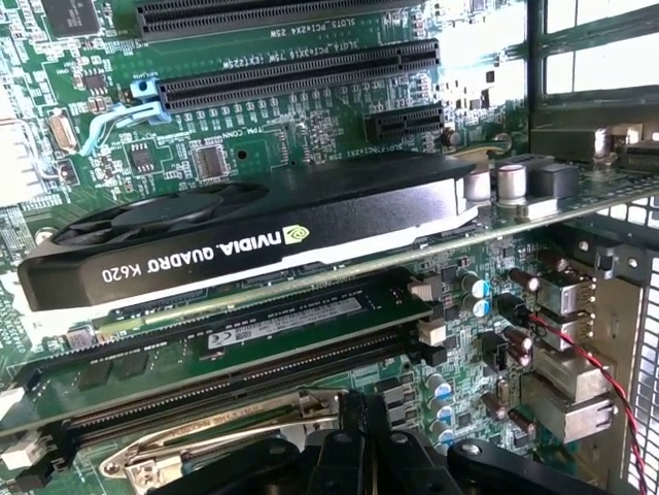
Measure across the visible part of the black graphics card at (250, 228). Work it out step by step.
Physical size: about 8.5 cm
Edge pixels: (21, 281), (462, 180)
Size in the image = sqrt((462 - 21)^2 + (281 - 180)^2) = 452 px
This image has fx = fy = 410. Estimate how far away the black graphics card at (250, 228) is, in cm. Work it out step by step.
Depth = focal length * physical size / size in the image = 410 * 8.5 / 452 = 7.7 cm
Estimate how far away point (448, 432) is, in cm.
18.9
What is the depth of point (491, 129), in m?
0.16
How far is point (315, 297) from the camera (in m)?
0.15
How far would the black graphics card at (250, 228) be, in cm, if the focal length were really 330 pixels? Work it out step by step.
Depth = focal length * physical size / size in the image = 330 * 8.5 / 452 = 6.2 cm
